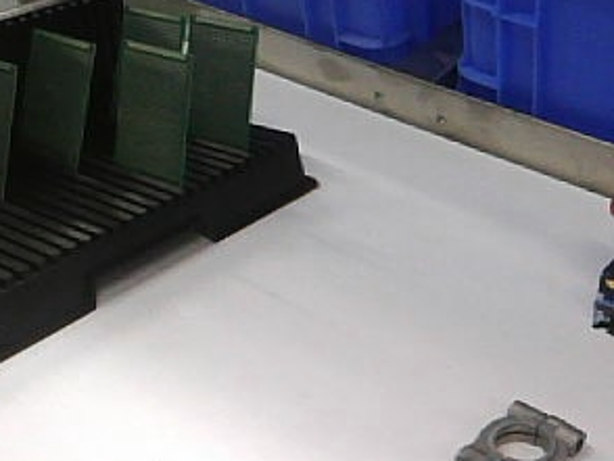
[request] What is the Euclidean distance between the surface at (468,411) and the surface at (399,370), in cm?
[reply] 4.6 cm.
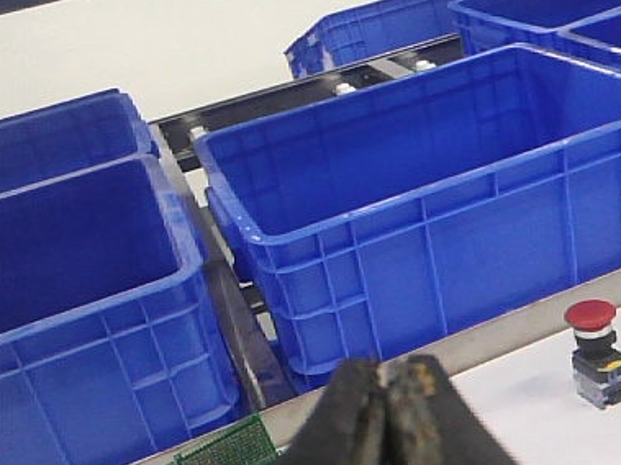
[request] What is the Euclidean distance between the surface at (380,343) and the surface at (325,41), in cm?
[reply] 141.5 cm.
